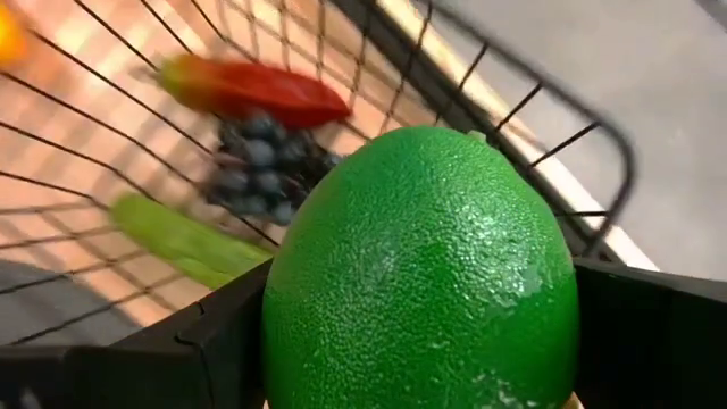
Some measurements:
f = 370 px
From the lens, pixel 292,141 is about 22.8 centimetres away.
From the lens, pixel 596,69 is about 121.5 centimetres away.
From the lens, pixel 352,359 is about 6.4 centimetres away.
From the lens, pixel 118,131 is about 25.1 centimetres away.
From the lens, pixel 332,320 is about 6.6 centimetres away.
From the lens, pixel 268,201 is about 22.7 centimetres away.
